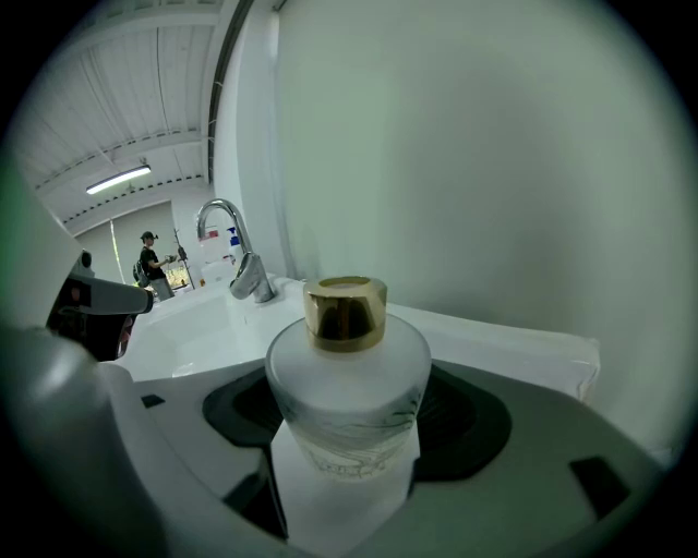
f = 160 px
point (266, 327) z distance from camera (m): 0.26
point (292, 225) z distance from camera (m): 0.57
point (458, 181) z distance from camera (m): 0.19
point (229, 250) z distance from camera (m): 0.43
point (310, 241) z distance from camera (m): 0.51
